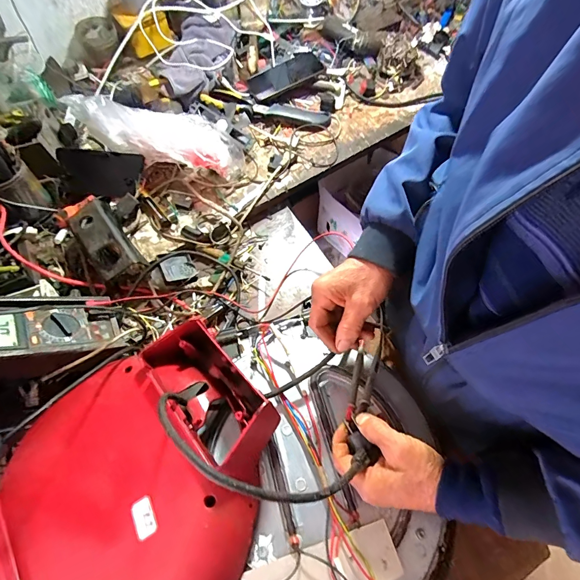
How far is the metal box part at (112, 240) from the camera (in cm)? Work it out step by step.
Edge pixels: (84, 204), (133, 275)
Actual size ≈ 14.3 cm
Size in the image = √((133 - 84)² + (275 - 204)²) = 86 px
Focal length ≈ 370 px
Depth = focal length · actual size / size in the image = 370 · 14.3 / 86 = 61.5 cm
